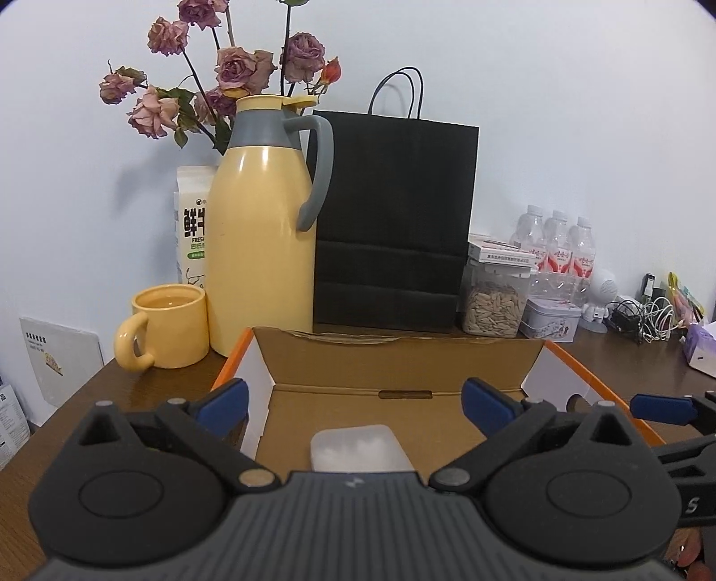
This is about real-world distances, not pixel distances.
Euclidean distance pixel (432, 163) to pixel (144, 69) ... 64.3 cm
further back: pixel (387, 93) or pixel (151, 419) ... pixel (387, 93)
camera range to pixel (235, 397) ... 12.6 cm
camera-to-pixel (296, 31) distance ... 47.5 cm
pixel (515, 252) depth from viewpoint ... 45.0 cm
